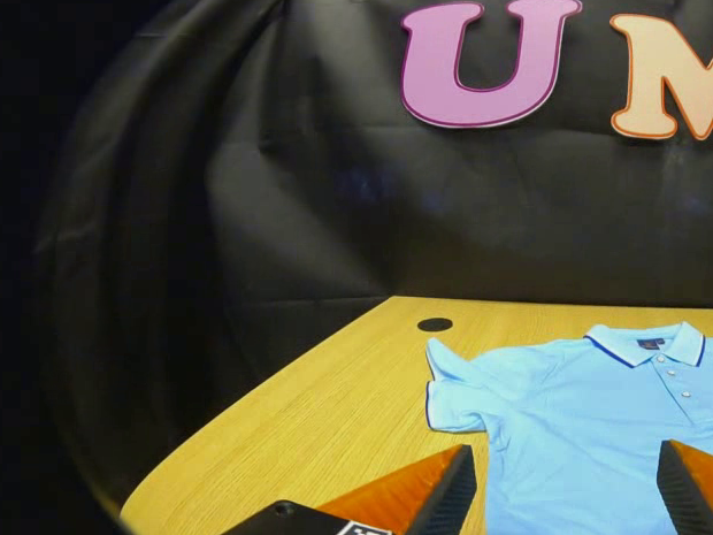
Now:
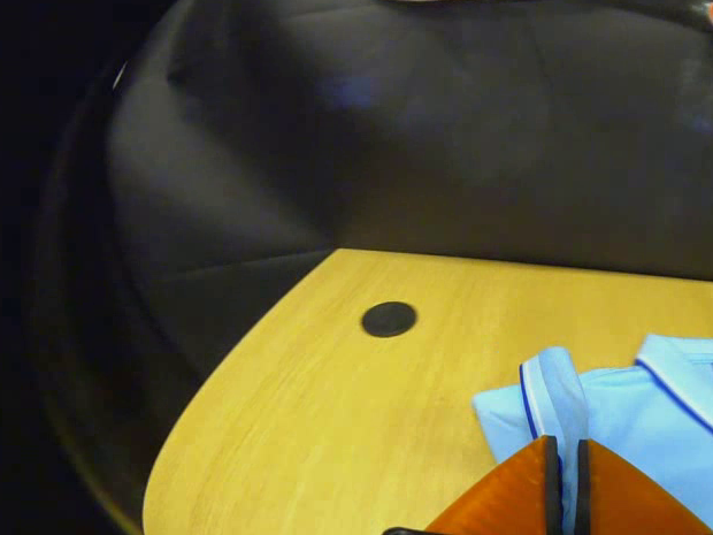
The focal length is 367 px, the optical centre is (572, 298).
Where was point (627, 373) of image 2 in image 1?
[577, 341]
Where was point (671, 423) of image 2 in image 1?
[600, 362]
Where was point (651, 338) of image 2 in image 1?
[597, 326]
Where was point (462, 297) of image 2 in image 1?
[481, 314]
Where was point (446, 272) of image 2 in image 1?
[470, 304]
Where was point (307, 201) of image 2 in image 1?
[374, 259]
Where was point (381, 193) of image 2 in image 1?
[427, 254]
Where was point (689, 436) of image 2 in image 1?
[611, 367]
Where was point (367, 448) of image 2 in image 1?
[425, 369]
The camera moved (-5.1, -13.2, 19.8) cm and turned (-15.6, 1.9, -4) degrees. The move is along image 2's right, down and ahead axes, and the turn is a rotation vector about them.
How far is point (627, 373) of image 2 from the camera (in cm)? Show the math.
Same point in image 1: (577, 341)
Lens distortion: too large to triangulate
Depth ≈ 27.8 cm
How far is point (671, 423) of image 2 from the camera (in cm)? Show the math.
Same point in image 1: (600, 362)
Lens distortion: too large to triangulate
Depth ≈ 23.8 cm
